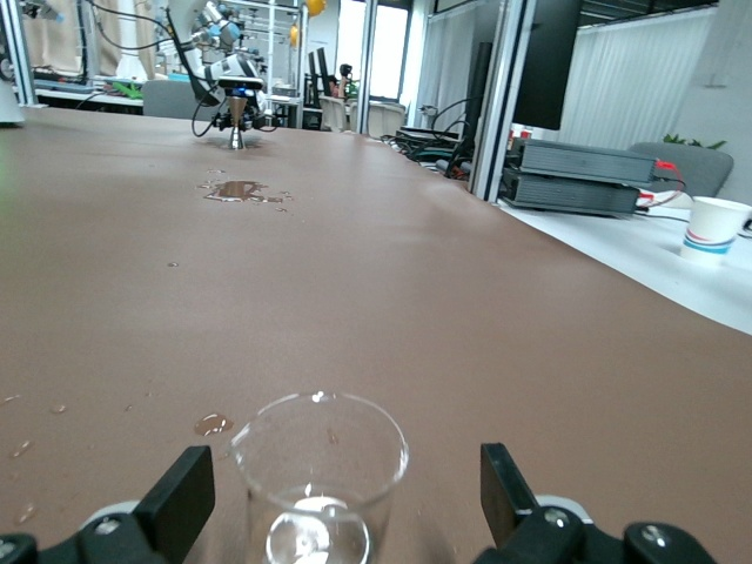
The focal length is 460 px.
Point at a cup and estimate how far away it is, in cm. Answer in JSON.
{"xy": [322, 457], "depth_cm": 21.0}
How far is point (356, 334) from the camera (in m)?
0.321
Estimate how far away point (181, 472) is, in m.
0.128
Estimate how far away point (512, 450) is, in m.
0.227
